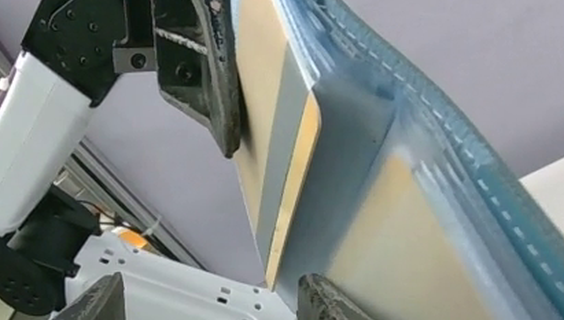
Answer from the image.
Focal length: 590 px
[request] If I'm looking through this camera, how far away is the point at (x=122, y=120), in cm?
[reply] Depth: 75.6 centimetres.
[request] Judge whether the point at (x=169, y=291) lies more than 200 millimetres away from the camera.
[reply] yep
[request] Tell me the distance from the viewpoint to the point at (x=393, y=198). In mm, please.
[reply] About 108 millimetres from the camera.
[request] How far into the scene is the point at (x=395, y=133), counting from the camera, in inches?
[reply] 4.1 inches from the camera.
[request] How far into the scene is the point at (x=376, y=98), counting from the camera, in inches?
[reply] Somewhere near 4.2 inches.
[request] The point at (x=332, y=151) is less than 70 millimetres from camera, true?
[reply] nope
